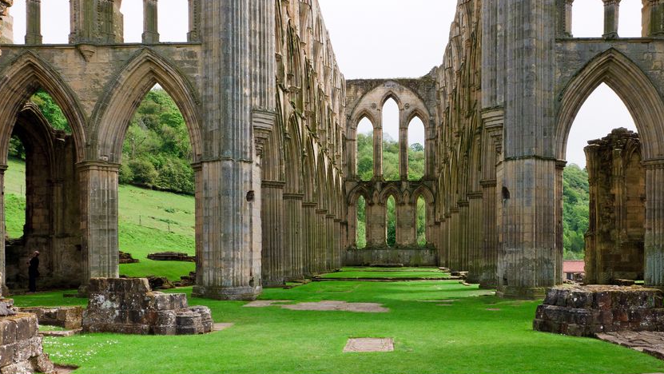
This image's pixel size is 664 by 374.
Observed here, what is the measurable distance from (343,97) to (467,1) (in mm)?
22006

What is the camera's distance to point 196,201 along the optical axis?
19.3 metres

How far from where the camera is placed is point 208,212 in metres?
18.6

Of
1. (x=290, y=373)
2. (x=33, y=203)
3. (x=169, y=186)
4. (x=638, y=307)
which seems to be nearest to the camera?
(x=290, y=373)

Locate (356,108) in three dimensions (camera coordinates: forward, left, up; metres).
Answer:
(49.76, -1.78, 5.63)

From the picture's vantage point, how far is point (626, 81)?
60.8 ft

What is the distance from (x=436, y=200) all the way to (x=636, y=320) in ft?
115

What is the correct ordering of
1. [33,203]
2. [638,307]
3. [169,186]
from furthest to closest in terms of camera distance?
[169,186], [33,203], [638,307]

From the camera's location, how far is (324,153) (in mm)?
35903

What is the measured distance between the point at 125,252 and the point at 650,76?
73.7 ft

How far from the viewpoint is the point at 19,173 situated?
46.4 meters

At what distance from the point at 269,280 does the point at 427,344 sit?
45.4 feet

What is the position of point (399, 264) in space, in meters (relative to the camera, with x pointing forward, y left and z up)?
(45.43, -4.44, -5.02)

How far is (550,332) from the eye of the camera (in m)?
10.9

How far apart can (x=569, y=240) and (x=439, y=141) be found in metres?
28.9

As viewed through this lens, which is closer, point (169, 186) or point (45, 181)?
point (45, 181)

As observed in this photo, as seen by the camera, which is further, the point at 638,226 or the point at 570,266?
the point at 570,266

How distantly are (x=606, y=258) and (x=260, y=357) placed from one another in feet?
69.4

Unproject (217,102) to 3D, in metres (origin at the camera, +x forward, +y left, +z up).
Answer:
(18.72, 3.01, 2.24)

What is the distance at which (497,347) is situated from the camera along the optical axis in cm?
929

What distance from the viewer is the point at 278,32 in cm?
2229

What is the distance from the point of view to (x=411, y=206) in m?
47.3

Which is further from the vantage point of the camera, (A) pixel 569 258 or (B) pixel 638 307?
(A) pixel 569 258
